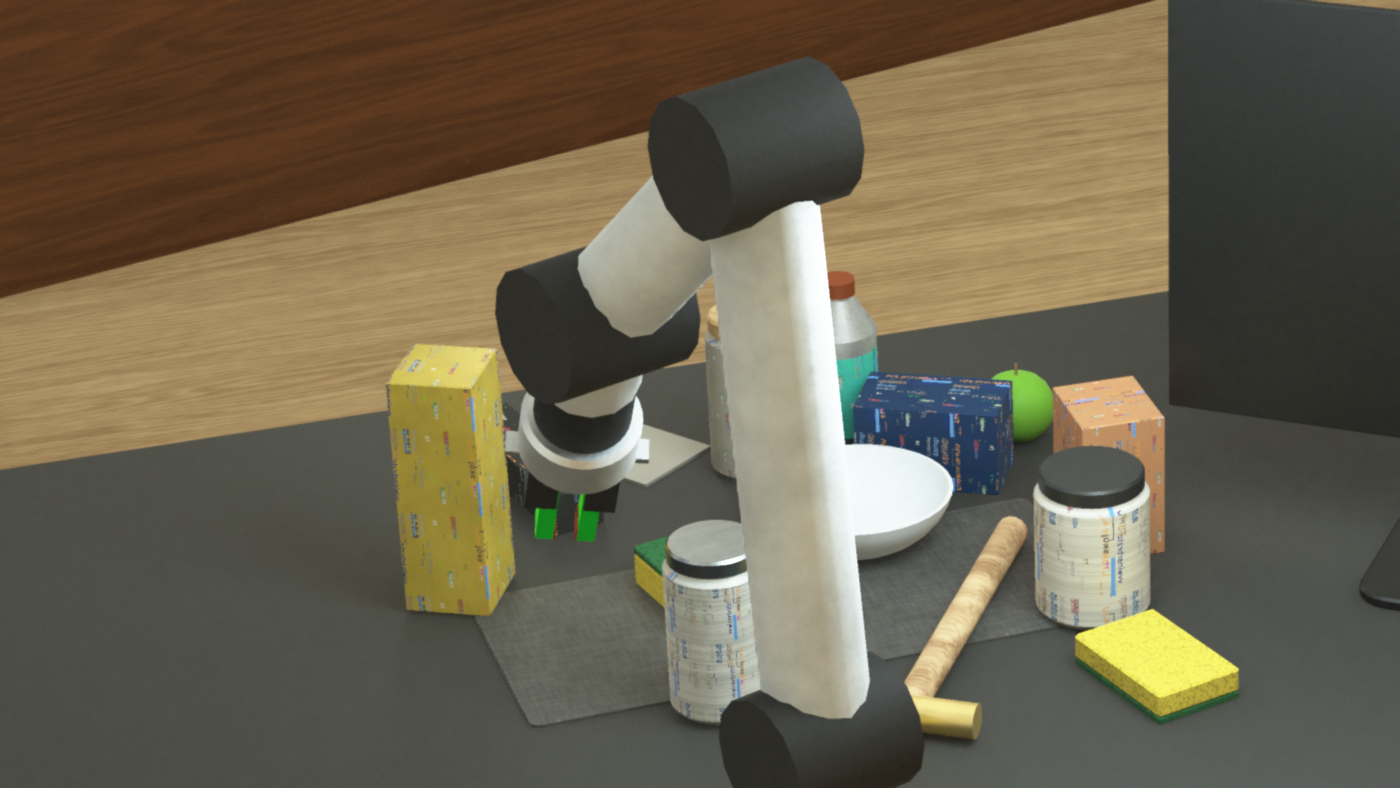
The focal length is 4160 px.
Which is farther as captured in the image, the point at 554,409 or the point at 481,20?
the point at 481,20

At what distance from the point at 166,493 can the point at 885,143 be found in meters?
2.983

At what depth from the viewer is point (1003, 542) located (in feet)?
10.850

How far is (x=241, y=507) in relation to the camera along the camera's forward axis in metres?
3.490

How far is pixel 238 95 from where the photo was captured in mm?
6093

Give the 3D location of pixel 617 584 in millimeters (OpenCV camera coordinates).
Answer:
(-66, 152, 3329)

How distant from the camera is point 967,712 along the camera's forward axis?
10.079 feet

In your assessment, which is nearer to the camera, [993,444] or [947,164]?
[993,444]

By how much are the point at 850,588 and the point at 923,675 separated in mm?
429

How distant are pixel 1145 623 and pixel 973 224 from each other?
2932 mm

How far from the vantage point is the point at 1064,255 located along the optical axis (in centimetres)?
596.6

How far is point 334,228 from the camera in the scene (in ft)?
20.307

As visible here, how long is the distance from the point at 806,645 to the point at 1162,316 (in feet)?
3.643

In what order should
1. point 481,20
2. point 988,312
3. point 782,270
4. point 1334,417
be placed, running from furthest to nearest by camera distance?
point 481,20, point 988,312, point 1334,417, point 782,270

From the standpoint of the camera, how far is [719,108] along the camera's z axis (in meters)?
2.570

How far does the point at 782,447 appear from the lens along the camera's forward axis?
8.710 ft

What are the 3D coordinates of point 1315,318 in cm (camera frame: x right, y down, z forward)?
(47.9, -5.9, 324.2)
